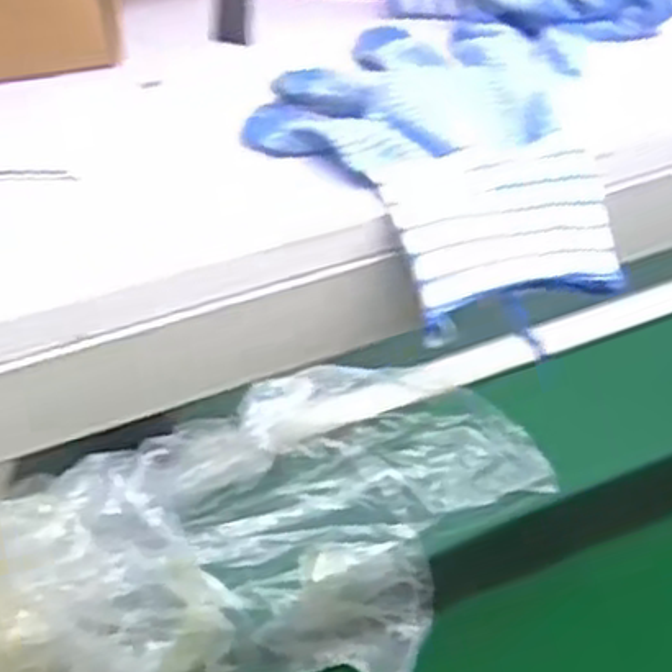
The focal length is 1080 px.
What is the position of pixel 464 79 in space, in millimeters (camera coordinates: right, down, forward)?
(51, -101, 430)

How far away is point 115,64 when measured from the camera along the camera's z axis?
50.0 cm

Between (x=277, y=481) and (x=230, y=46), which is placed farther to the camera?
(x=277, y=481)

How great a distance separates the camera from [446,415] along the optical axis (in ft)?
3.35

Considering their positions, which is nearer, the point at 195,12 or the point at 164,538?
the point at 195,12

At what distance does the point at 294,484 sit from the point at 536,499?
0.22 metres

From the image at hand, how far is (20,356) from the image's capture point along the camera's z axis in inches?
13.90

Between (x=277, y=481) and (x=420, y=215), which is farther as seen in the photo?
(x=277, y=481)

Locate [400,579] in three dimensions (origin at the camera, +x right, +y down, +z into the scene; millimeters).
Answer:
(54, 204, 897)

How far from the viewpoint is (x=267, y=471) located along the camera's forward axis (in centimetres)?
98.3

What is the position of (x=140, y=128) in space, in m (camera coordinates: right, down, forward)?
(-0.079, -0.084, 0.444)

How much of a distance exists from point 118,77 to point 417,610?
53.3cm

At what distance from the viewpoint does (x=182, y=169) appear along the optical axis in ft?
1.38

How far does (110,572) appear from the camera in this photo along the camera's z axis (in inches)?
34.71

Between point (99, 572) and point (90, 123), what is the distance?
523 mm

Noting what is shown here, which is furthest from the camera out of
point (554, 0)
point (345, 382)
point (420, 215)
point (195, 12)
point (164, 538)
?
point (345, 382)

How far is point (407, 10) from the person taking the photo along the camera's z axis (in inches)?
20.10

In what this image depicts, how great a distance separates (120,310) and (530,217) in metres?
0.15

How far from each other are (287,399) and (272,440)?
0.04 m

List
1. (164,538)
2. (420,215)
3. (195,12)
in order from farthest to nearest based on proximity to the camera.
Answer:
(164,538) → (195,12) → (420,215)

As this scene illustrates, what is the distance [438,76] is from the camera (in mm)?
434

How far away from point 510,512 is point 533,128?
577 millimetres

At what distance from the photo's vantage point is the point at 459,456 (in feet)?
3.22
